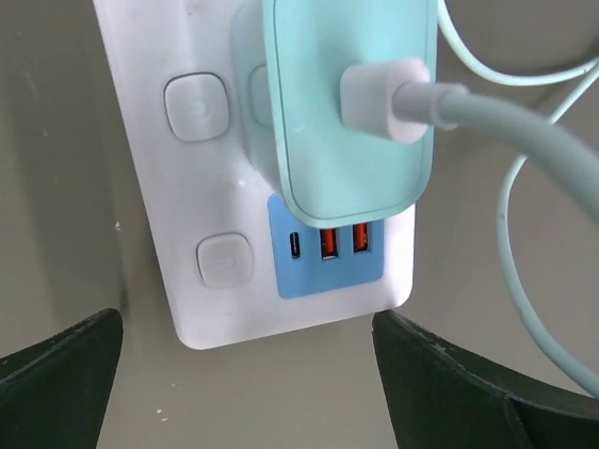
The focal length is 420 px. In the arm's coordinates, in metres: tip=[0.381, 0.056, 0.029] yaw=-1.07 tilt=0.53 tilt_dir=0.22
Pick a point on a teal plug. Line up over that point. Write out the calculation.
Teal plug: at (337, 175)
Where the gripper would land: (247, 316)
Gap right in the image ≈ 0.014 m
Gap up in the image ≈ 0.056 m
Image right, in the arm's axes = (cos(yaw), sin(yaw)) = (cos(-1.07), sin(-1.07)) = (0.480, -0.877)
Image up, in the arm's axes = (-sin(yaw), cos(yaw)) = (0.877, 0.480)
Move = gap right × image right + gap up × image up = 0.014 × (0.480, -0.877) + 0.056 × (0.877, 0.480) = (0.056, 0.015) m
Target = tip + move = (0.381, 0.056) + (0.056, 0.015) = (0.437, 0.071) m
Distance to move = √(0.056² + 0.015²) = 0.058 m
Lined up already (within 0.02 m)? 0.058 ≥ 0.02, so no
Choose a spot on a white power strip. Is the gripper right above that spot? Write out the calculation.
White power strip: at (168, 48)
Where the gripper would land: (247, 316)
Gap right in the image ≈ -0.022 m
Gap up in the image ≈ 0.084 m
Image right, in the arm's axes = (cos(yaw), sin(yaw)) = (cos(-1.07), sin(-1.07)) = (0.480, -0.877)
Image up, in the arm's axes = (-sin(yaw), cos(yaw)) = (0.877, 0.480)
Move = gap right × image right + gap up × image up = -0.022 × (0.480, -0.877) + 0.084 × (0.877, 0.480) = (0.063, 0.060) m
Target = tip + move = (0.381, 0.056) + (0.063, 0.060) = (0.444, 0.116) m
Distance to move = √(0.063² + 0.060²) = 0.087 m
Lined up (within 0.02 m)? 0.087 ≥ 0.02, so no
